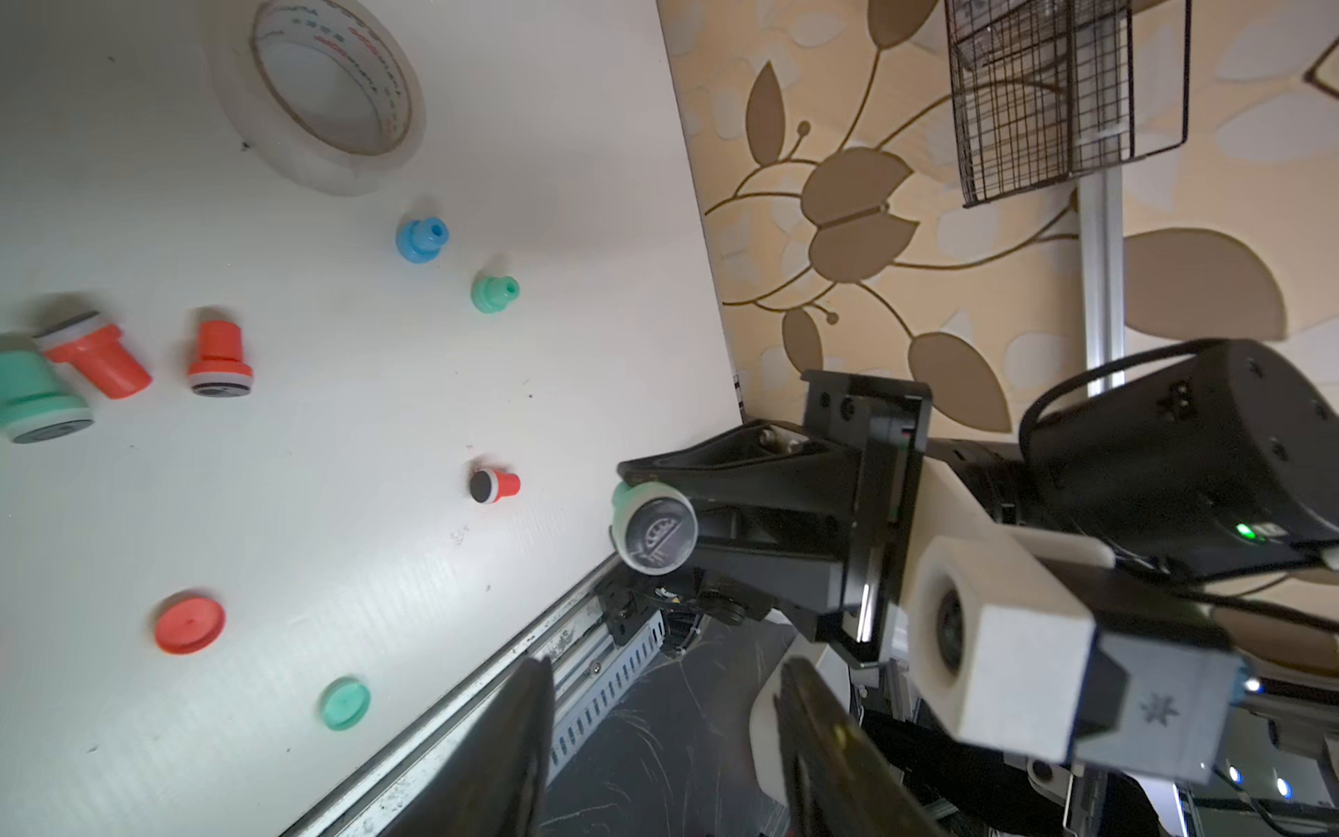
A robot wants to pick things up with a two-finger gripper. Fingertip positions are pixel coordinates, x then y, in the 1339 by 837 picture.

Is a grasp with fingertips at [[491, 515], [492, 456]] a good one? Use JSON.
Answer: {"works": true}

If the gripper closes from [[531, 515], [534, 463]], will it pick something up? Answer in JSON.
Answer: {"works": false, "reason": "misses"}

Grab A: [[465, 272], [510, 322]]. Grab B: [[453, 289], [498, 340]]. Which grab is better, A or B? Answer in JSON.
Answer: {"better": "A", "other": "slips"}

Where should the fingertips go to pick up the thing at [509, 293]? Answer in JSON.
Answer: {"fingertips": [[475, 267], [501, 324]]}

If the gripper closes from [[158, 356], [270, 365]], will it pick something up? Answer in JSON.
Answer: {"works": true}

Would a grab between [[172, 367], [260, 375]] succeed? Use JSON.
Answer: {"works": true}

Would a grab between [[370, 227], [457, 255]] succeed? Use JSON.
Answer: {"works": true}

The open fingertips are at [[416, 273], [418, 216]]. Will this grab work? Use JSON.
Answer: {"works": true}

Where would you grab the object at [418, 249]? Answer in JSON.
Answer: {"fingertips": [[393, 213], [439, 273]]}

